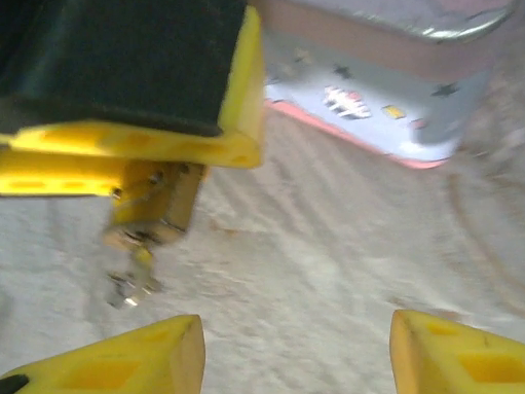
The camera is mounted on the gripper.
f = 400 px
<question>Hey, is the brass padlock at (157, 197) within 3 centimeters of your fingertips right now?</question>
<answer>no</answer>
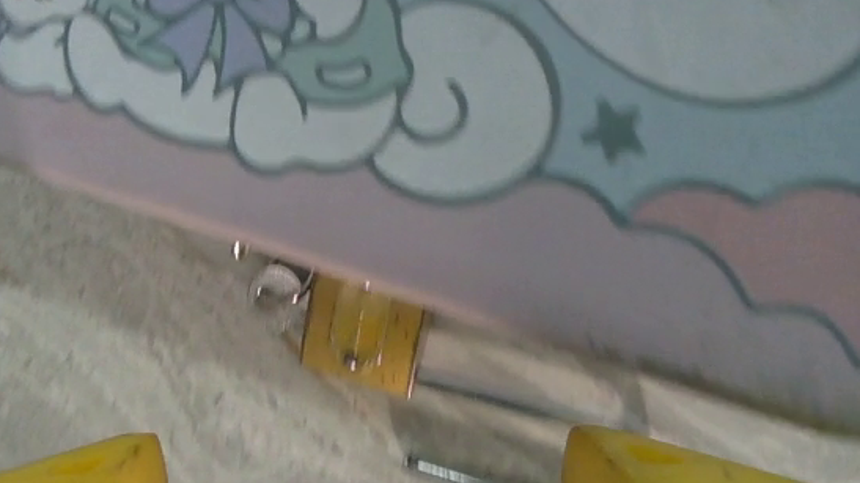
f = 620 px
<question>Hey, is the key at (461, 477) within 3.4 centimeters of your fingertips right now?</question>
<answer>no</answer>
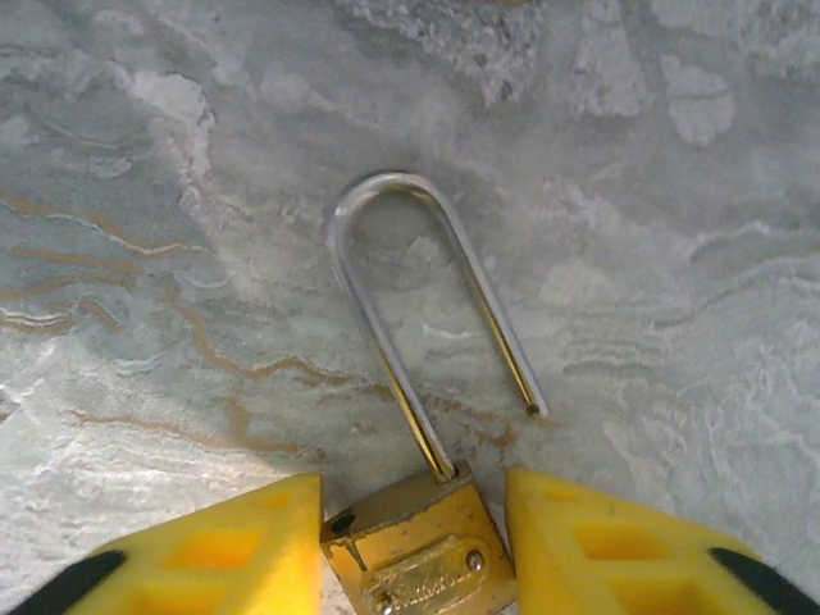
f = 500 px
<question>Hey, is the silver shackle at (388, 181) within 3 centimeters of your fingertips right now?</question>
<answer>no</answer>
